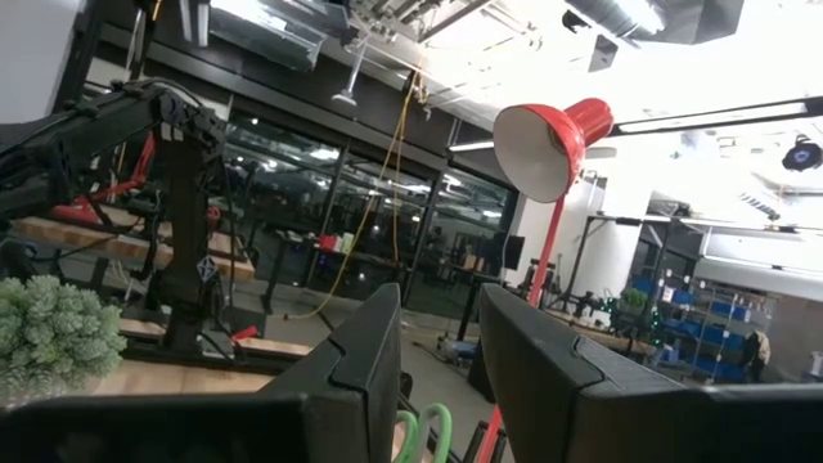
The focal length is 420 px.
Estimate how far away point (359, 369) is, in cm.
6.3
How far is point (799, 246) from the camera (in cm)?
438.4
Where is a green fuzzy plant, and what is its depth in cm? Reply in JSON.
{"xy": [61, 341], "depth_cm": 41.9}
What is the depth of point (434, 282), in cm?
516.4
